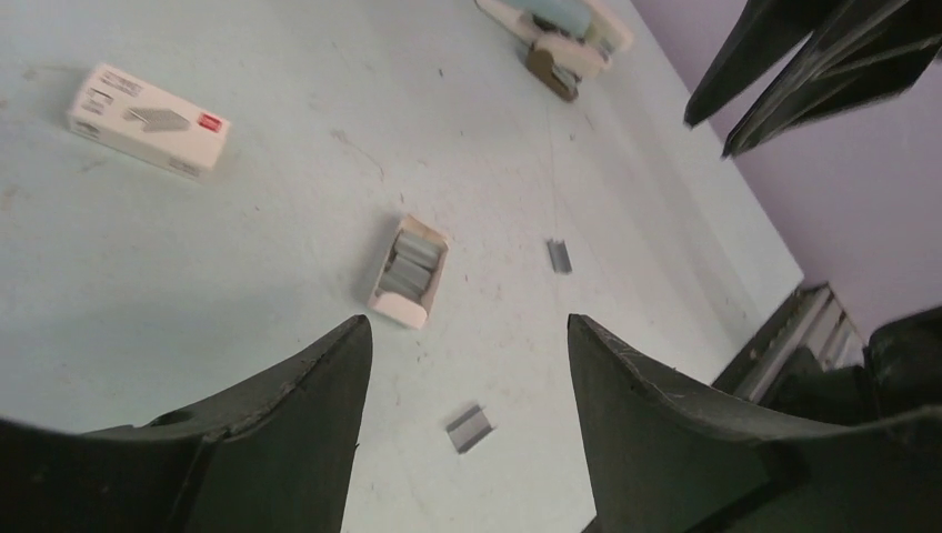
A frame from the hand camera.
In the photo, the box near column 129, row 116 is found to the left of the gripper.
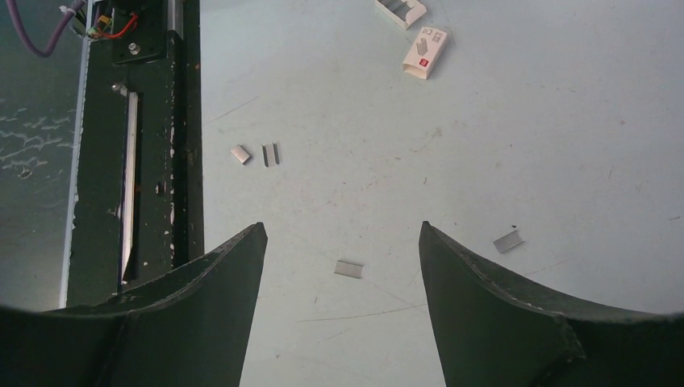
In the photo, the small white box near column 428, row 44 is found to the right of the gripper.
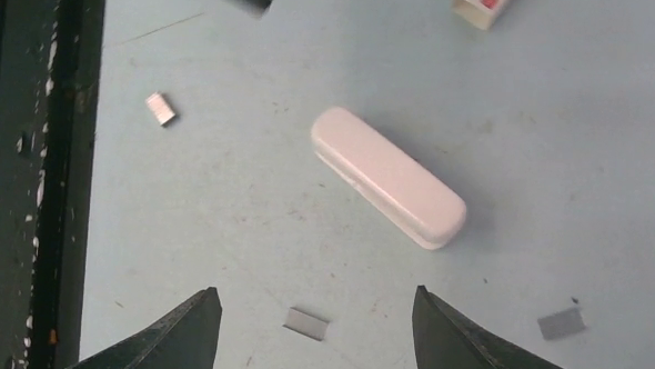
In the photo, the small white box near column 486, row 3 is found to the right of the gripper.
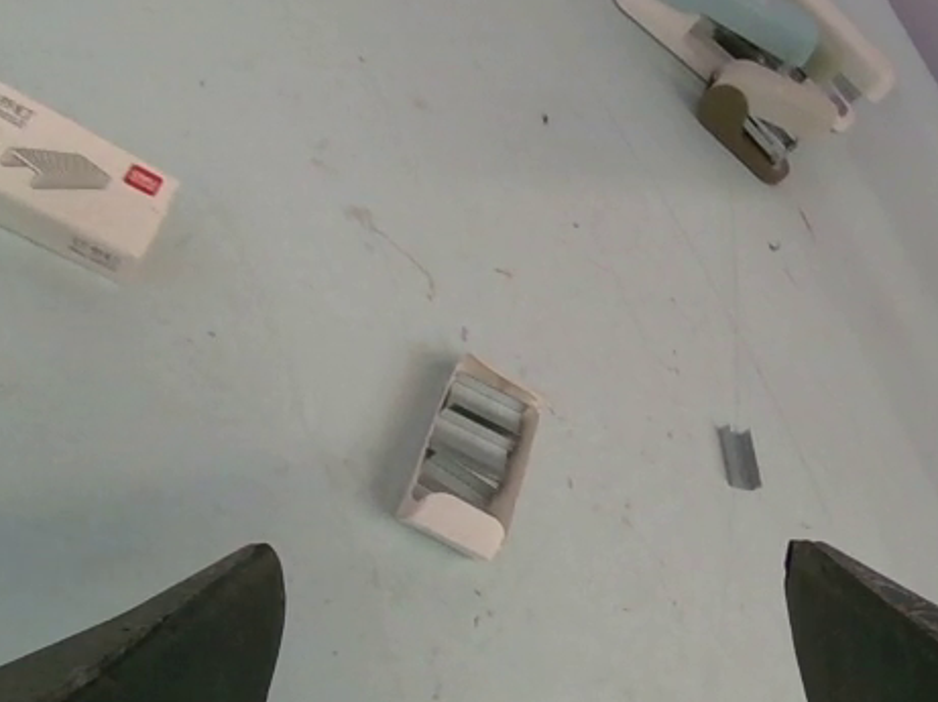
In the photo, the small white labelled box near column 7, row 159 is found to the left of the gripper.
